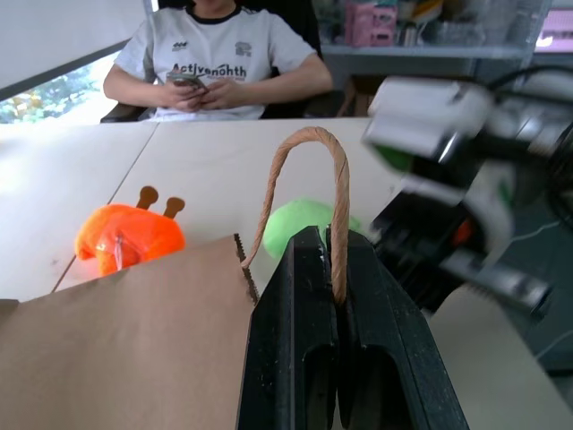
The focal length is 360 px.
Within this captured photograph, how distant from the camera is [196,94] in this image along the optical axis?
91.1 centimetres

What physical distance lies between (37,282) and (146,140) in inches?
13.18

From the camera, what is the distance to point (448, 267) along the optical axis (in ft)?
0.554

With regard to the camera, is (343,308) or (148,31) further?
(148,31)

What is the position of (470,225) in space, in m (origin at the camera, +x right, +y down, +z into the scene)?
(0.092, 0.004, 0.175)

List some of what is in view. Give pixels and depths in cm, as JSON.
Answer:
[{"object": "person", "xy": [229, 53], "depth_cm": 100.3}]

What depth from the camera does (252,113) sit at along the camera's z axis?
38.85 inches

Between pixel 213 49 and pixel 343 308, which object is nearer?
pixel 343 308

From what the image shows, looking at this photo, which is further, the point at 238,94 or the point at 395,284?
the point at 238,94

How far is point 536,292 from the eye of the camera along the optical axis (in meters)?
0.155

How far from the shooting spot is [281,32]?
3.397 feet

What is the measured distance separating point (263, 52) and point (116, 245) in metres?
0.878

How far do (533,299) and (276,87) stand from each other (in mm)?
921

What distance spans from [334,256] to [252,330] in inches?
0.81

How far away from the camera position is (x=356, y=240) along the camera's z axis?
79 millimetres

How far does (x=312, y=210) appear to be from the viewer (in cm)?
33.3

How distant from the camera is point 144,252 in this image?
0.325 m

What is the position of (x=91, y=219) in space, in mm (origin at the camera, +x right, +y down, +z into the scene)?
(-186, 3, 336)
